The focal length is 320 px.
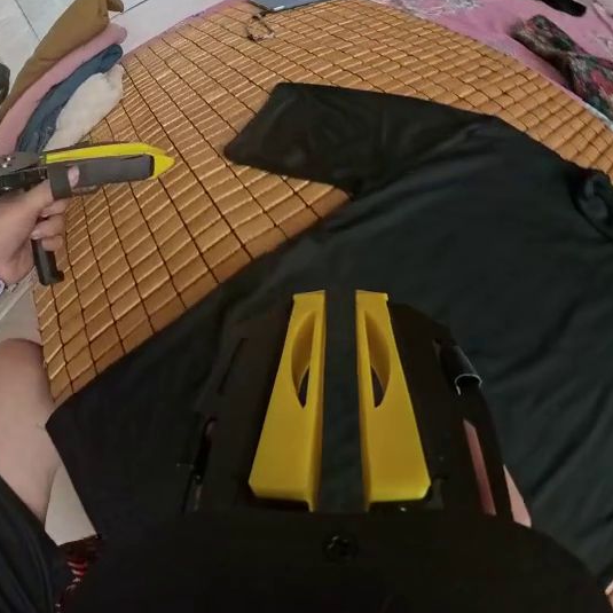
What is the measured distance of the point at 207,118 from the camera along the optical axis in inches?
14.98

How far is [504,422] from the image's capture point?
7.91 inches

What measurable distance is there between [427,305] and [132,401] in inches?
10.24

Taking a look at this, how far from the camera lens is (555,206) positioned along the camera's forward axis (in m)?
0.254

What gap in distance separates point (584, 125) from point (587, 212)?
188 millimetres

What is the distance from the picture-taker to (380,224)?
271 millimetres

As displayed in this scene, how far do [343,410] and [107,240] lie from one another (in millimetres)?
314

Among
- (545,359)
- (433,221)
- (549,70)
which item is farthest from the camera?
(549,70)

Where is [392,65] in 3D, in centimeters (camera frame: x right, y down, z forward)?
(11.5, -34.4, 37.2)

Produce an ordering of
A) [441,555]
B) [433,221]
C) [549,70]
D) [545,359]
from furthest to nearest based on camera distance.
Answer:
[549,70] > [433,221] > [545,359] > [441,555]

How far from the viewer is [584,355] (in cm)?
20.5

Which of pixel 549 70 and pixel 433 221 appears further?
pixel 549 70

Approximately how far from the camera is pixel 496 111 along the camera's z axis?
31.6cm

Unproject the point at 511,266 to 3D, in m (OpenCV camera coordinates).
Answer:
(0.177, -0.034, 0.242)

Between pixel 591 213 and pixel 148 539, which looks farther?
pixel 591 213

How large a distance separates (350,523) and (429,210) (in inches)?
10.87

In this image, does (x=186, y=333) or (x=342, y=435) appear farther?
(x=186, y=333)

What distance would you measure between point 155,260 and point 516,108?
47.3 cm

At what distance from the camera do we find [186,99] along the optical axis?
41.2 cm

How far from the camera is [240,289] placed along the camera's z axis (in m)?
0.270

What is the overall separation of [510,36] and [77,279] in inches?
31.49

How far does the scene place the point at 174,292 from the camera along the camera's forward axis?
0.936 ft

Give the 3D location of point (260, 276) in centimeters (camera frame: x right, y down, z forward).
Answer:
(-3.9, -2.5, 27.0)
